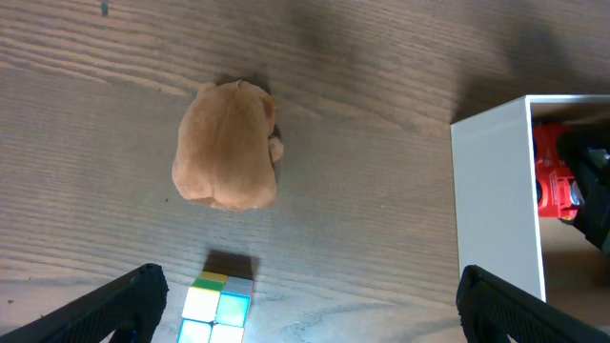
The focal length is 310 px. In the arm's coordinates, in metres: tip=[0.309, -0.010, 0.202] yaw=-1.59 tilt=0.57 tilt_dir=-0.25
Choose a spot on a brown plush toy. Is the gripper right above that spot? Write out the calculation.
Brown plush toy: pixel (223, 175)
Spot straight below the gripper: (275, 227)
Error right in the picture: about -0.042 m
Error up in the picture: about 0.044 m
Picture right, in the arm's axes = (cos(yaw), sin(yaw)) = (cos(-1.59), sin(-1.59)) = (-0.019, -1.000)
Picture up, in the arm's axes = (-sin(yaw), cos(yaw)) = (1.000, -0.019)
Move = error right * picture right + error up * picture up = -0.042 * (-0.019, -1.000) + 0.044 * (1.000, -0.019) = (0.045, 0.041) m
Goal = tip + move = (0.309, -0.010) + (0.045, 0.041) = (0.354, 0.031) m
Length of the move = sqrt(0.045^2 + 0.041^2) = 0.061 m
Lined up (within 0.02 m)? 0.061 >= 0.02, so no
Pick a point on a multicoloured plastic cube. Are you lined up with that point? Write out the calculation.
Multicoloured plastic cube: pixel (216, 305)
Spot straight below the gripper: (275, 227)
Error right in the picture: about -0.049 m
Error up in the picture: about -0.059 m
Picture right, in the arm's axes = (cos(yaw), sin(yaw)) = (cos(-1.59), sin(-1.59)) = (-0.019, -1.000)
Picture up, in the arm's axes = (-sin(yaw), cos(yaw)) = (1.000, -0.019)
Move = error right * picture right + error up * picture up = -0.049 * (-0.019, -1.000) + (-0.059) * (1.000, -0.019) = (-0.058, 0.050) m
Goal = tip + move = (0.309, -0.010) + (-0.058, 0.050) = (0.251, 0.040) m
Length of the move = sqrt((-0.058)^2 + 0.050^2) = 0.077 m
Lined up (within 0.02 m)? 0.077 >= 0.02, so no
